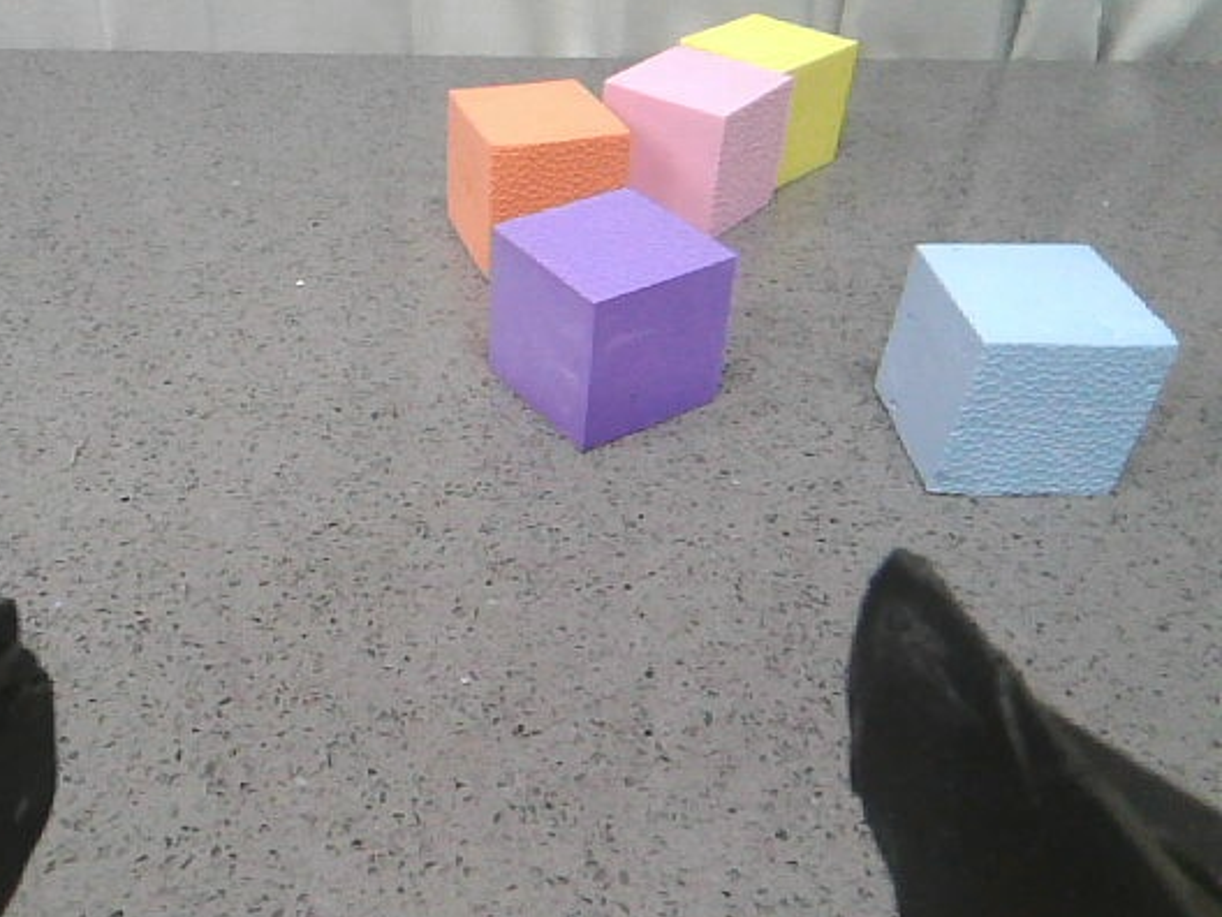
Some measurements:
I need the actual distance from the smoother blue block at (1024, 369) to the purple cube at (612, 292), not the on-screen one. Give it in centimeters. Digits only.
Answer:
12.4
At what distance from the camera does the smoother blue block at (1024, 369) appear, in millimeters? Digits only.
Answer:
340
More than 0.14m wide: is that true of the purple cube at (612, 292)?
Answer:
no
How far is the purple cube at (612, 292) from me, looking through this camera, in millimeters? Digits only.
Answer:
353
